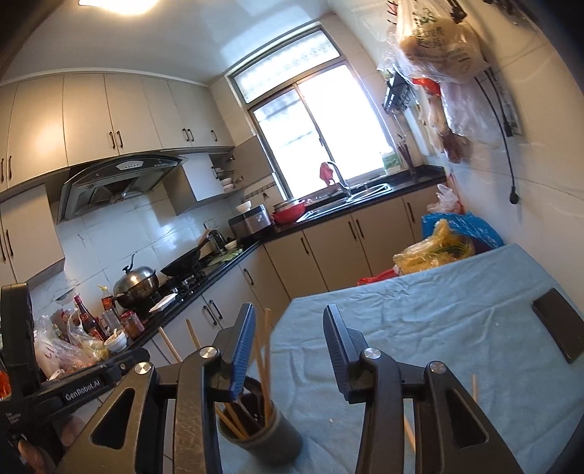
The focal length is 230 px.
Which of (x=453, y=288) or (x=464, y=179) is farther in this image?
(x=464, y=179)

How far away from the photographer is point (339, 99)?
5.499 ft

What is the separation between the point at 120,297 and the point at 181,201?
0.98 metres

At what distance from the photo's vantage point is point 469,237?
0.69 m

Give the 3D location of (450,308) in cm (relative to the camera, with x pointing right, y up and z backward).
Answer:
(32.1, -11.4, -34.6)

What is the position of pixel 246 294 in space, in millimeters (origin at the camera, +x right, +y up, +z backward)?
(-275, -289, -1448)

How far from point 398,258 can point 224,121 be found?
2141 mm

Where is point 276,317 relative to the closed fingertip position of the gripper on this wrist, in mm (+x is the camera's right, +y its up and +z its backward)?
(-93, -470, -1544)

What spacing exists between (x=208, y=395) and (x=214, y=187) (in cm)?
193.7

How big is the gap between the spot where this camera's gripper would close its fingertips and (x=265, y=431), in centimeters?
18.0

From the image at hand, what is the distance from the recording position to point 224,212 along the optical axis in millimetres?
2282

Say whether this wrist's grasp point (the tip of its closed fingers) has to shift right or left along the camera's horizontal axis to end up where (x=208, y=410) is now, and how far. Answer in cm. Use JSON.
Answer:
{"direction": "left", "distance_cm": 2.5}

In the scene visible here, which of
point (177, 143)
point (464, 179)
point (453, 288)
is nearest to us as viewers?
point (453, 288)

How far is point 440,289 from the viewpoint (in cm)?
41.2

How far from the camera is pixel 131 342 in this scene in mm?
715

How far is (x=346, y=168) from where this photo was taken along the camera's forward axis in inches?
75.96

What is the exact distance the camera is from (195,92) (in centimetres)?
168.4

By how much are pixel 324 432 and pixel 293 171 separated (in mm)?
2180

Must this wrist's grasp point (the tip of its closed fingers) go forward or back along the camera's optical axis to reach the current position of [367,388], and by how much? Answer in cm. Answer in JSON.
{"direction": "back", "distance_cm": 6.4}

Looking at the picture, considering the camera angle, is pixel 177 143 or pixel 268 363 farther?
pixel 177 143

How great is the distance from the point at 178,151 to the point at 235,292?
3.728ft

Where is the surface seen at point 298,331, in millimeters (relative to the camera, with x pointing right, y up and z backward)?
(25, -197, -523)

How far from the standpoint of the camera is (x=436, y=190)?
3.797ft

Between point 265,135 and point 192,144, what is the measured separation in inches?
33.29

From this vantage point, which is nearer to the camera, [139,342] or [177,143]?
[139,342]

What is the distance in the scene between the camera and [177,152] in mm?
1447

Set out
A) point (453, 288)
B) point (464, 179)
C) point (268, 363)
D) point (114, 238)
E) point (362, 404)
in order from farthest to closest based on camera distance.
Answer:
point (114, 238) > point (464, 179) > point (453, 288) > point (362, 404) > point (268, 363)
